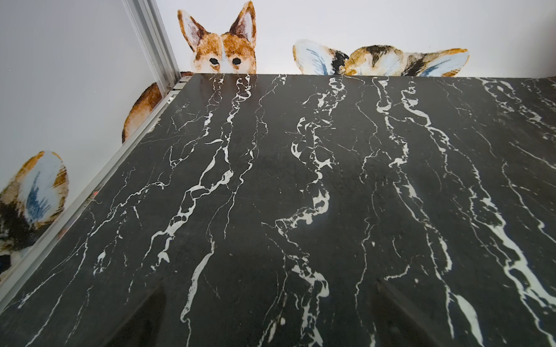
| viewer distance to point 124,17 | 33.2cm |
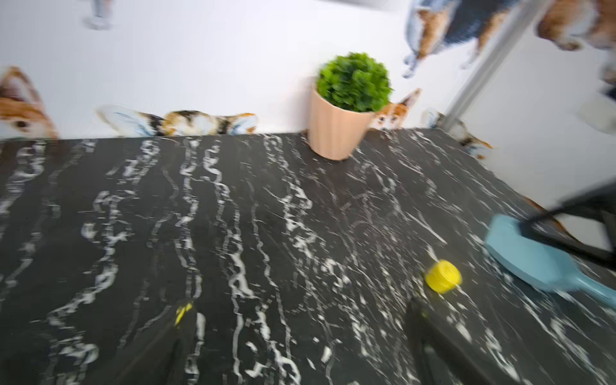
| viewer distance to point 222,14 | 35.9cm |
